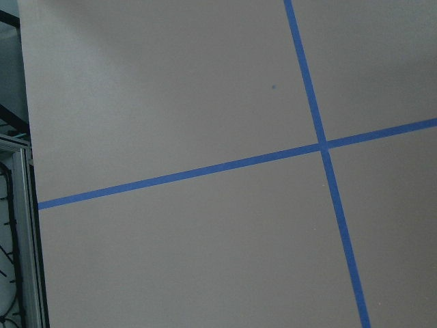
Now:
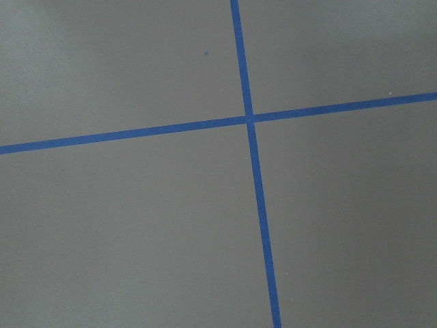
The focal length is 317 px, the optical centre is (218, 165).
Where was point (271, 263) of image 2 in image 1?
[360, 291]
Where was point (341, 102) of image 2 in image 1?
[417, 121]
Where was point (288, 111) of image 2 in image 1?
[362, 134]
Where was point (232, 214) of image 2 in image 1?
[314, 242]
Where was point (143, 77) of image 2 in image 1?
[216, 116]
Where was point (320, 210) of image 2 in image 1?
[408, 233]
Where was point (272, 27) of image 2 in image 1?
[337, 55]
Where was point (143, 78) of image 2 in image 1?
[216, 117]
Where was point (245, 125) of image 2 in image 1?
[319, 152]
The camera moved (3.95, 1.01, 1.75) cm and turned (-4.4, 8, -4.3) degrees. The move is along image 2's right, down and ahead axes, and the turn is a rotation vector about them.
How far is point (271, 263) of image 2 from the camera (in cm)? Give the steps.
Same point in image 1: (360, 291)
Lens distortion: small
With the camera's turn undone = (360, 291) rotated by (4.4, -8, 4.3) degrees = (299, 266)
Disparity in x = 299 - 271 = 28 px
Pixels from centre = 299 - 218 = 81 px
Depth = (focal length * move right - pixels from centre * move ahead) / disparity = (317 * 3.95 - 81 * 1.75) / 28 = (1252.15 - 141.75) / 28 = 1110.4 / 28 = 39.7 cm
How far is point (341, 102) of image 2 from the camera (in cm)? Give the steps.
Same point in image 1: (417, 121)
Lens distortion: small
With the camera's turn undone = (417, 121) rotated by (4.4, -8, 4.3) degrees = (365, 113)
Disparity in x = 365 - 341 = 24 px
Pixels from centre = 365 - 218 = 147 px
Depth = (focal length * move right - pixels from centre * move ahead) / disparity = (317 * 3.95 - 147 * 1.75) / 24 = (1252.15 - 257.25) / 24 = 994.9 / 24 = 41.5 cm
